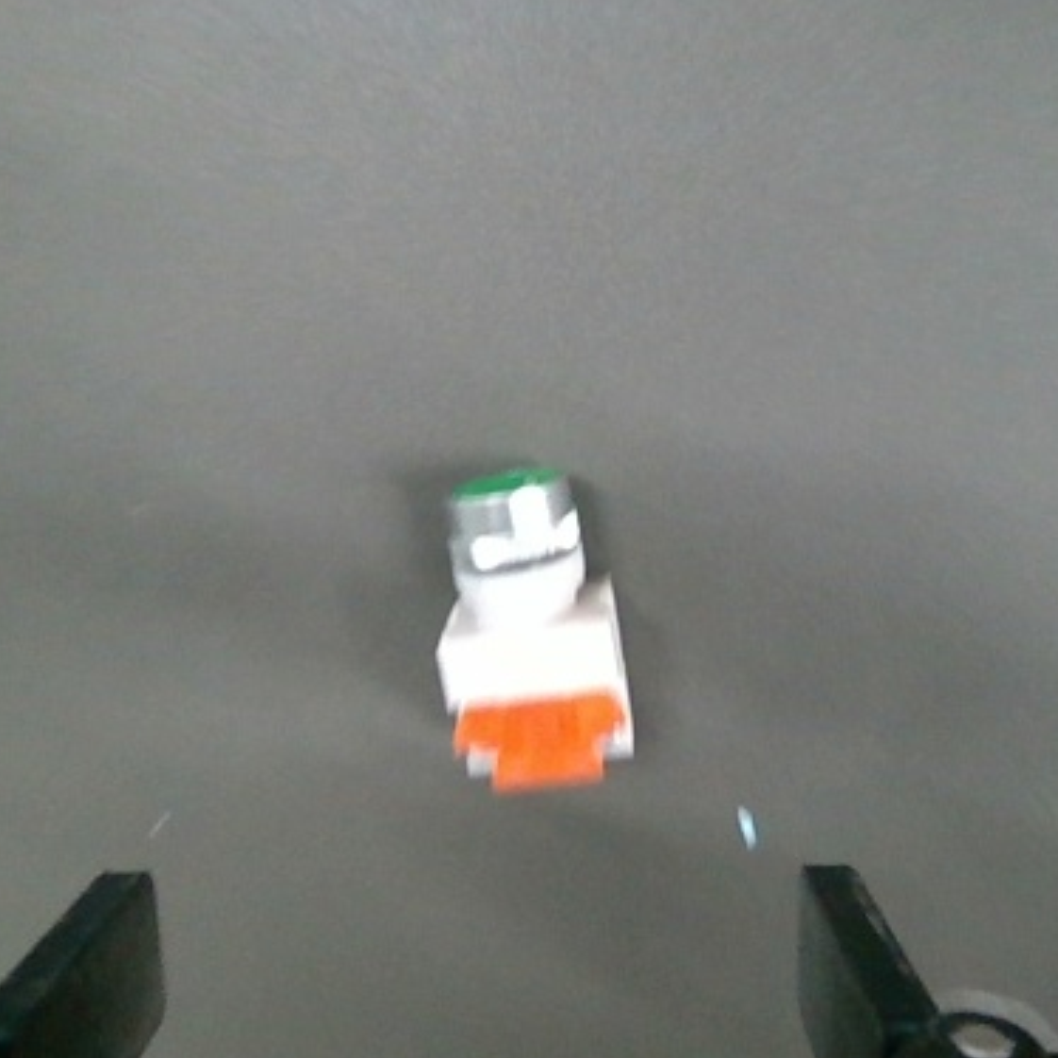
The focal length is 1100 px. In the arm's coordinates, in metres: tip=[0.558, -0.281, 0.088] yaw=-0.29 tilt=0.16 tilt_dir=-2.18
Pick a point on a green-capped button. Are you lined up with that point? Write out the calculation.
Green-capped button: at (536, 629)
Going straight down, the gripper lands at: (519, 738)
Error right in the picture ≈ 0.004 m
Error up in the picture ≈ 0.024 m
Picture right, in the arm's axes = (cos(yaw), sin(yaw)) = (cos(-0.29), sin(-0.29)) = (0.958, -0.286)
Picture up, in the arm's axes = (-sin(yaw), cos(yaw)) = (0.286, 0.958)
Move = error right * picture right + error up * picture up = 0.004 * (0.958, -0.286) + 0.024 * (0.286, 0.958) = (0.011, 0.022) m
Goal = tip + move = (0.558, -0.281) + (0.011, 0.022) = (0.569, -0.259) m
Distance to move = sqrt(0.011^2 + 0.022^2) = 0.025 m
Lined up (within 0.02 m)? 0.025 >= 0.02, so no
